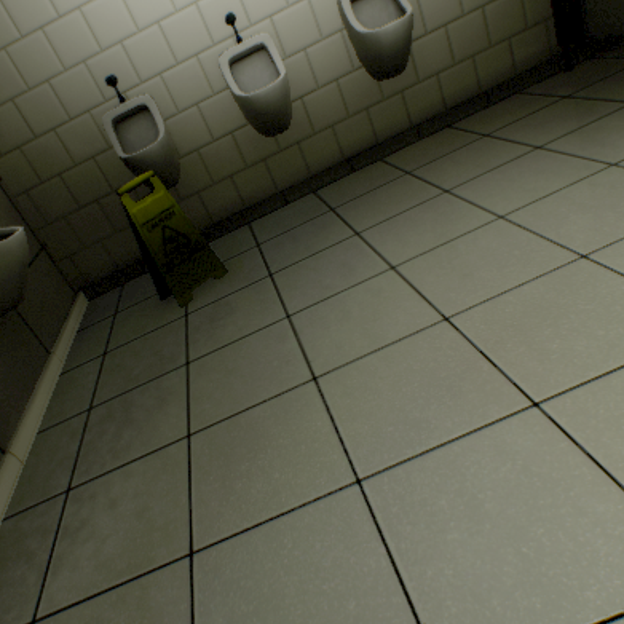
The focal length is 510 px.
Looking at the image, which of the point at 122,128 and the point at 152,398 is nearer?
the point at 152,398

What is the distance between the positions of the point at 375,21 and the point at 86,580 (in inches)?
128

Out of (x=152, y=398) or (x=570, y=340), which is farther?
(x=152, y=398)

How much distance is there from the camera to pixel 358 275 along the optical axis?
7.68ft

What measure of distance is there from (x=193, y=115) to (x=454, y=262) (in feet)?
6.54

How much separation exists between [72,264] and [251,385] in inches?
84.4

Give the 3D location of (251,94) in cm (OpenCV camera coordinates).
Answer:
(-36, -126, 291)

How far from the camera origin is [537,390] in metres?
1.45

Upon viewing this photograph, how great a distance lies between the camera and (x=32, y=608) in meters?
1.41

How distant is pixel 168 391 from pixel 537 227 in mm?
1628

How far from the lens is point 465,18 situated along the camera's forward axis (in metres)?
3.34

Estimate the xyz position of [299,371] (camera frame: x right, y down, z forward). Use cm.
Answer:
(-6, 22, 190)

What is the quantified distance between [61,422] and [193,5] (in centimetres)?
246

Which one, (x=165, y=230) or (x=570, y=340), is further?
(x=165, y=230)

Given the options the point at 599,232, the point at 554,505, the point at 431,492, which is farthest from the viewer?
the point at 599,232

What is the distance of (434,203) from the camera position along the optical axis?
8.74 feet

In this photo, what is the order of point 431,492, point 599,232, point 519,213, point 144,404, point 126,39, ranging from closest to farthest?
point 431,492 → point 599,232 → point 144,404 → point 519,213 → point 126,39

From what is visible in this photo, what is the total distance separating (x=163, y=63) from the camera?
9.88ft

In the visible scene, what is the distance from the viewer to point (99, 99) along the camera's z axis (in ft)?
9.87

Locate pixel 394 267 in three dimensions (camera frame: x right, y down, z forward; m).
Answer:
(0.35, -0.20, 2.28)

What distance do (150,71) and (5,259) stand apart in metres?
1.57

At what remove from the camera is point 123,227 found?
3376mm

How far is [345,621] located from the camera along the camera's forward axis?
1105 mm
